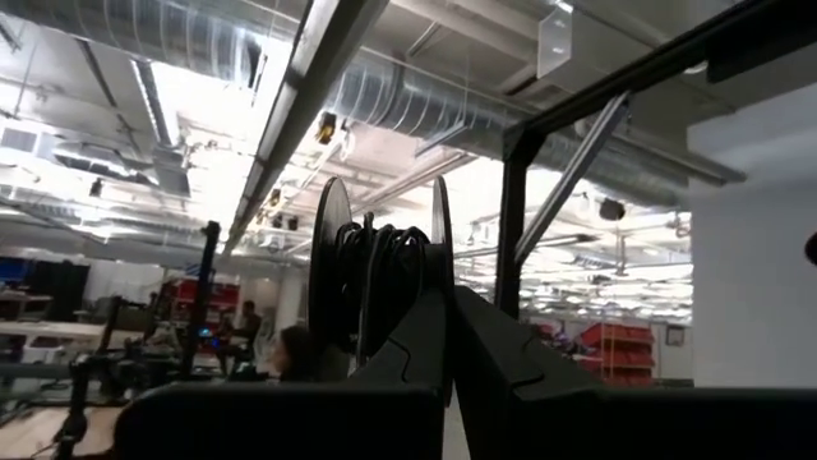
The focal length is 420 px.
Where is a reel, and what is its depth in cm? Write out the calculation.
Position in the image: (378, 266)
Opposite edges: (310, 271), (452, 271)
Apparent size = 452 - 310 = 142 px
Actual size ≈ 3.7 cm
Distance from the camera = focal length · actual size / apparent size = 420 · 3.7 / 142 = 10.9 cm
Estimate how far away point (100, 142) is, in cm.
436.6
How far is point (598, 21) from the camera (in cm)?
157.5
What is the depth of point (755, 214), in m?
2.842
